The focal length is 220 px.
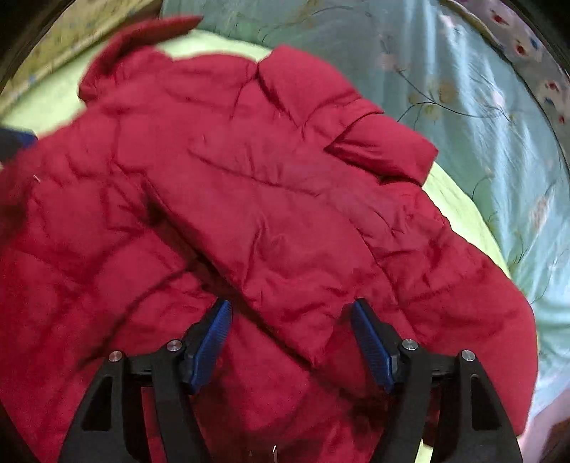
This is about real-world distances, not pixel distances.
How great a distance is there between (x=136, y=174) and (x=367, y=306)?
0.170 m

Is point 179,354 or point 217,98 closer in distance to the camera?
point 179,354

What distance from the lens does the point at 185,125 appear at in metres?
0.154

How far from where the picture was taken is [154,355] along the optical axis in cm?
6.1

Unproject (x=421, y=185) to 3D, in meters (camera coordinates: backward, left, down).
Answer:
(-0.234, -0.168, -0.074)

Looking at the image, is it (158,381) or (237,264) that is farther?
(237,264)

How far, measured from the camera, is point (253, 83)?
0.206 meters

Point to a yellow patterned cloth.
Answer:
(71, 38)

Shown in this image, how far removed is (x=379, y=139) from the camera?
213 mm

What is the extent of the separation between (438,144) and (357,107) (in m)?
0.179

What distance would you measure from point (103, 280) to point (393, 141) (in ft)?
0.974

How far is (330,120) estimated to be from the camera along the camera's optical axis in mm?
215

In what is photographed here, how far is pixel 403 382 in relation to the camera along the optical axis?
55 millimetres

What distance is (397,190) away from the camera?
8.46 inches

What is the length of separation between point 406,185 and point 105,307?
0.968 ft

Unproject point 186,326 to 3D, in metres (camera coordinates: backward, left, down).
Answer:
(-0.104, 0.056, 0.045)

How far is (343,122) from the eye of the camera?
21.5cm

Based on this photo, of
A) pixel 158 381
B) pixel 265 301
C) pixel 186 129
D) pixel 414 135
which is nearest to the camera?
pixel 158 381
